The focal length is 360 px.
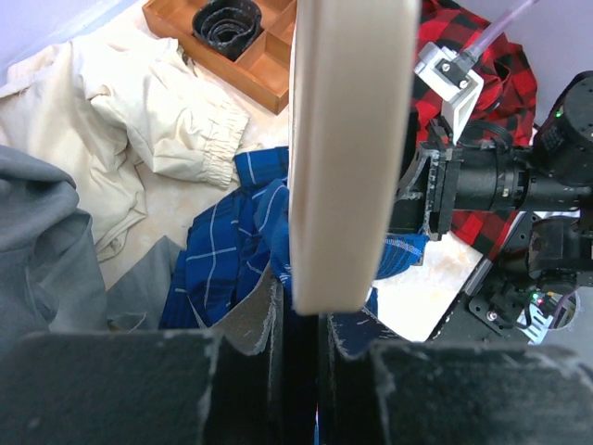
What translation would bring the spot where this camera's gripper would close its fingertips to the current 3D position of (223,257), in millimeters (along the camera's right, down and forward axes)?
(-92, 21, 275)

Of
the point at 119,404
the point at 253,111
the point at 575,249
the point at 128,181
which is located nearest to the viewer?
the point at 119,404

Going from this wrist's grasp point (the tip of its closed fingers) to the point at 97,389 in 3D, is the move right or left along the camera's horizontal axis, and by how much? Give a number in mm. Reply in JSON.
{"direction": "left", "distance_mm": 19}

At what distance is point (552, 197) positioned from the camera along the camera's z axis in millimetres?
290

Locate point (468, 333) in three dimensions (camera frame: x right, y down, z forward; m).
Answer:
(0.238, 0.157, 0.511)

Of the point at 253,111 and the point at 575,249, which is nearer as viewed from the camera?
the point at 575,249

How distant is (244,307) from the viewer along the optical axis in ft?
0.313

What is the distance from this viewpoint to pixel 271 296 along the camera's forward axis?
4.07 inches

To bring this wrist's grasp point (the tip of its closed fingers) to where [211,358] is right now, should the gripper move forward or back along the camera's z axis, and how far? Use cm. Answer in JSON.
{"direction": "back", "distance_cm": 11.0}

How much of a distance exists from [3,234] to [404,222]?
0.275 m

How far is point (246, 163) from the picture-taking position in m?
0.526

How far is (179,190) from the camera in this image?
1.719 feet

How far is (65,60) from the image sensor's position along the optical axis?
45.3 cm

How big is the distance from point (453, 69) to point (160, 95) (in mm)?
360

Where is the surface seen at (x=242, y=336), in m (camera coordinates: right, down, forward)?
(-0.012, 0.024, 0.075)

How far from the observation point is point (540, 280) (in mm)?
441

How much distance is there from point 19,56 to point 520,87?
0.821m

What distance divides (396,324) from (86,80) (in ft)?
1.617

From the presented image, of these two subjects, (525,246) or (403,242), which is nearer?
(403,242)

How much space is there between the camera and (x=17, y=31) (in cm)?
53.4

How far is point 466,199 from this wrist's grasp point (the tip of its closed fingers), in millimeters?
207

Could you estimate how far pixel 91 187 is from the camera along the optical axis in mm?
472

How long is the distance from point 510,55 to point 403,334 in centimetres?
46.6

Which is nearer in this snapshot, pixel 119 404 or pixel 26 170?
pixel 119 404

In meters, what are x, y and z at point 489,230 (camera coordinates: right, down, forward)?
(0.289, 0.011, 0.552)

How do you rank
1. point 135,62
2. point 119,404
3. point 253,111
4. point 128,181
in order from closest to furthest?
1. point 119,404
2. point 135,62
3. point 128,181
4. point 253,111

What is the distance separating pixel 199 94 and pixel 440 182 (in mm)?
385
